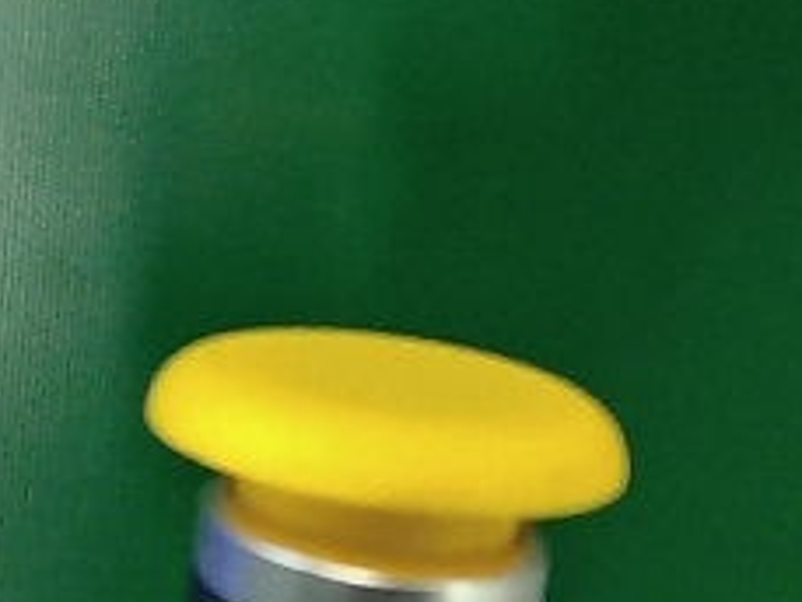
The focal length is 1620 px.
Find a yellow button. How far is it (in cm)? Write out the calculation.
Position in the image: (383, 449)
Edge pixels: (149, 414), (623, 487)
Size in the image = √((623 − 149)² + (487 − 414)²) = 480 px
Physical size ≈ 4.5 cm
Distance from the camera = focal length × physical size ÷ size in the image = 1620 × 4.5 ÷ 480 = 15.2 cm
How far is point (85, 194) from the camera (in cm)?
23.2
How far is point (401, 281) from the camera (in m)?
0.233
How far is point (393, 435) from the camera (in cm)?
14.2
